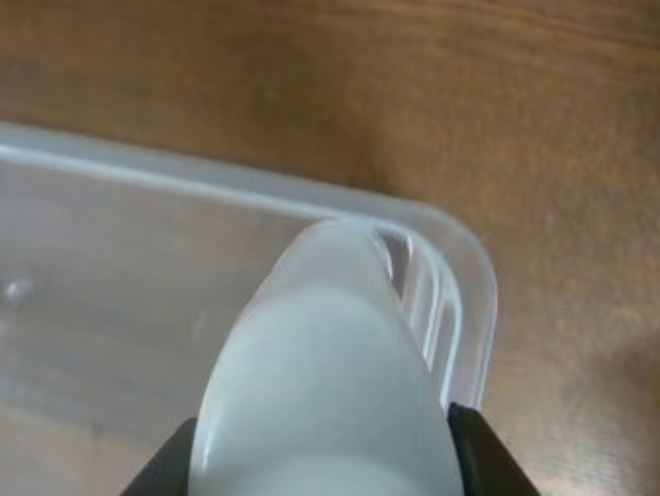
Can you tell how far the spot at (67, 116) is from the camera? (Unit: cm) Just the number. 23.5
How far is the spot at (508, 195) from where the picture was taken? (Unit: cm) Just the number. 22.4
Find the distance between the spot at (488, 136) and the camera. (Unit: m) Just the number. 0.221
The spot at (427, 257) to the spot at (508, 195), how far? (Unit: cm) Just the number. 3.5
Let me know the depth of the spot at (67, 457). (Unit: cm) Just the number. 25.9
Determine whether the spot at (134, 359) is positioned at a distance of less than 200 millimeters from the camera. No
